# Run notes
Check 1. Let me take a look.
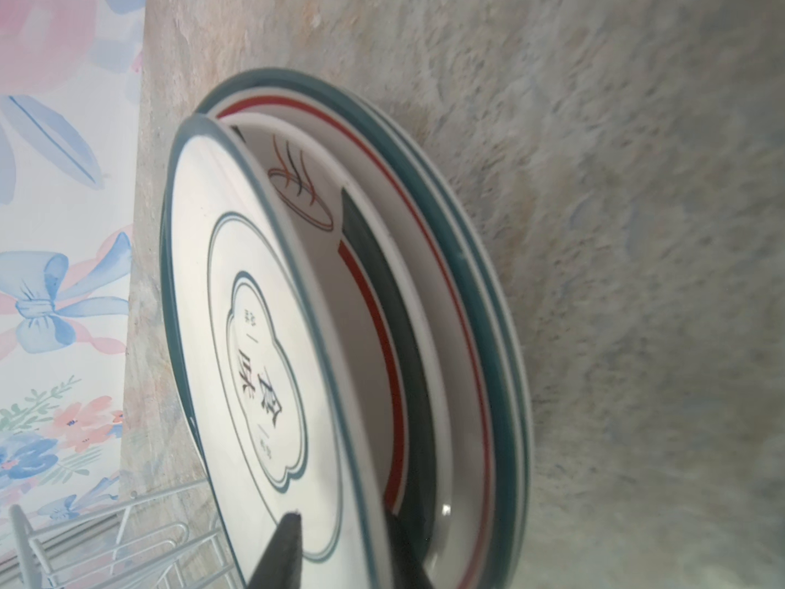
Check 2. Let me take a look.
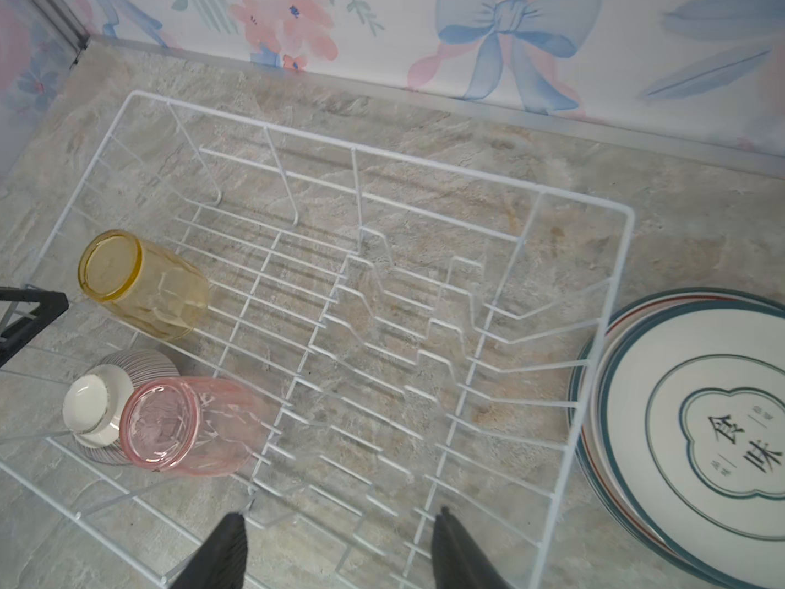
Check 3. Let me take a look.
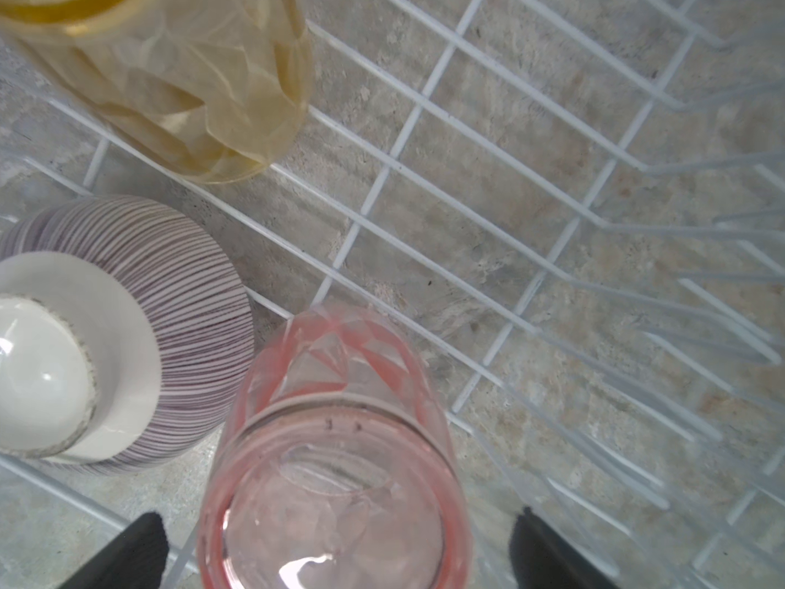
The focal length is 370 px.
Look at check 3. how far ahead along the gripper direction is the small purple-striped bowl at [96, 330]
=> ~1.6 in
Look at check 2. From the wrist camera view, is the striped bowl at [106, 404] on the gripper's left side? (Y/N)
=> Y
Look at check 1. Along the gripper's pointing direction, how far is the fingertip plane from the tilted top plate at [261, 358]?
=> ~2.2 in
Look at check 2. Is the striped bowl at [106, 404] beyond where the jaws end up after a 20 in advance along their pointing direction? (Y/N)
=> N
